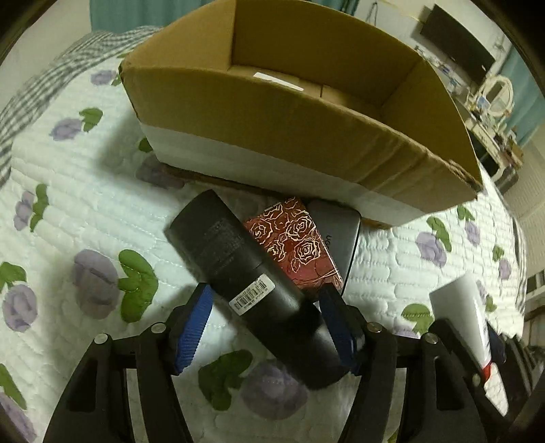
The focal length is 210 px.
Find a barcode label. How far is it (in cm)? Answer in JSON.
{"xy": [264, 285], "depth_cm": 11.0}
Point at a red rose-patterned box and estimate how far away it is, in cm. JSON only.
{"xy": [286, 231], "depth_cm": 12.2}
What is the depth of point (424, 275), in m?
0.156
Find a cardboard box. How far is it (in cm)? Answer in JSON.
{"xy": [383, 145], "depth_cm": 7.4}
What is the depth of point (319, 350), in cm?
10.6
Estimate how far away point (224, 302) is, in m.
0.130
